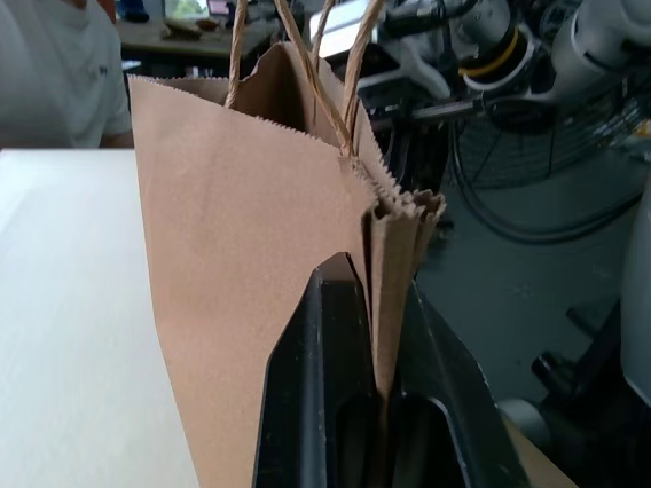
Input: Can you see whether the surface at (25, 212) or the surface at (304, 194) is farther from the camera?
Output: surface at (25, 212)
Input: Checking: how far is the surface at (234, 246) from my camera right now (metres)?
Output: 0.135
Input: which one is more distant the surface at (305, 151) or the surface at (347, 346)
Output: surface at (305, 151)
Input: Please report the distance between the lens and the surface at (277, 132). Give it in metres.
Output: 0.108
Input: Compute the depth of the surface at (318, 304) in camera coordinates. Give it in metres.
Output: 0.070
